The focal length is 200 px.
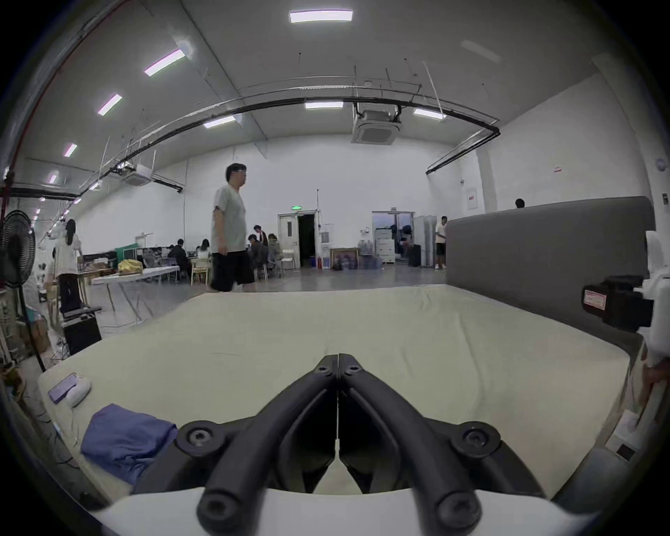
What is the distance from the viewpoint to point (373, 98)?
2890mm

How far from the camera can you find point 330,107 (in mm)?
4858

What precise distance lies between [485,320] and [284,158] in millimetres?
8006

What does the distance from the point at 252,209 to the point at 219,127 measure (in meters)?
3.433

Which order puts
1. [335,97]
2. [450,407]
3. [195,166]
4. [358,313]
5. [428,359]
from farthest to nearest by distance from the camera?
[195,166] → [335,97] → [358,313] → [428,359] → [450,407]

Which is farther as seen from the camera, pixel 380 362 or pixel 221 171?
pixel 221 171

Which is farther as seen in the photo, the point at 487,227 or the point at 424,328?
the point at 487,227

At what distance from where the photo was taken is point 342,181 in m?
7.008

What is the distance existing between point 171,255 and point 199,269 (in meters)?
1.376

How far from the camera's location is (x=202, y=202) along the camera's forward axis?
6771 mm

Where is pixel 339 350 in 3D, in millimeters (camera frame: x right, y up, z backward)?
(13, -258, -590)

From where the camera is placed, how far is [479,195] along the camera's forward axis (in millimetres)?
6097

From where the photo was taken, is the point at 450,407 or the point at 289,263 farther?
the point at 289,263

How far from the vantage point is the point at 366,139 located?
12.931 feet

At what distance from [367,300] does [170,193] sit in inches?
397.58

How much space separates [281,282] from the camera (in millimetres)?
4698

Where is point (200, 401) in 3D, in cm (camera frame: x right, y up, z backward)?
(-30.6, -30.3, -31.6)

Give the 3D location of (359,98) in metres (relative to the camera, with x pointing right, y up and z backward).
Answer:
(0.480, 3.292, -2.917)

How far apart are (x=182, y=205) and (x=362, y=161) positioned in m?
7.809

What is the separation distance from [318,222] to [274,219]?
165.3 cm

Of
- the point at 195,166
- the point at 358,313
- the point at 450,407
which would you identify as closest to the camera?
the point at 450,407

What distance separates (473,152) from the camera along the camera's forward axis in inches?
230.92

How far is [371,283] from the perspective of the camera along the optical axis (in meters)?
4.335
